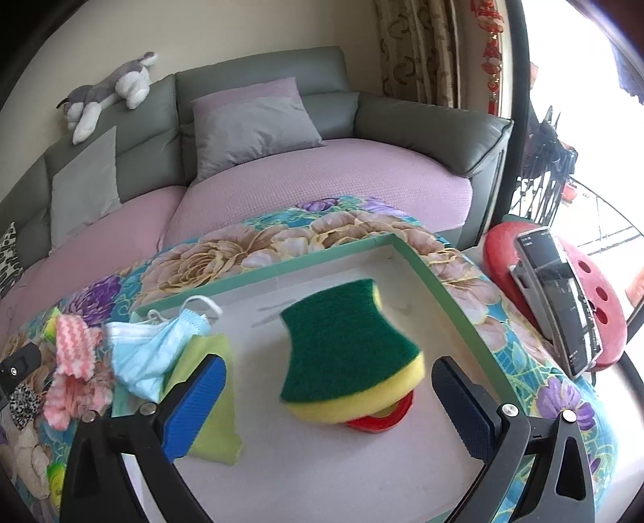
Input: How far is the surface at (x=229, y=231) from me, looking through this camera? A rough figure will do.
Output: Approximately 37cm.
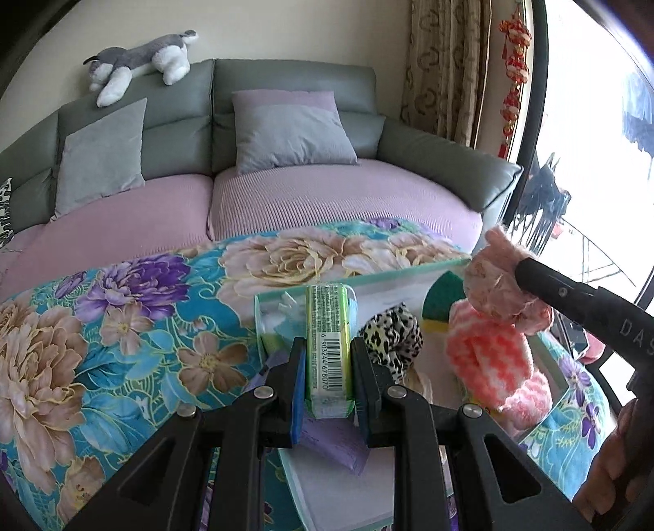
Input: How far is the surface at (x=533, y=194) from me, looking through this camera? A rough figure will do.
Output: Approximately 106cm.
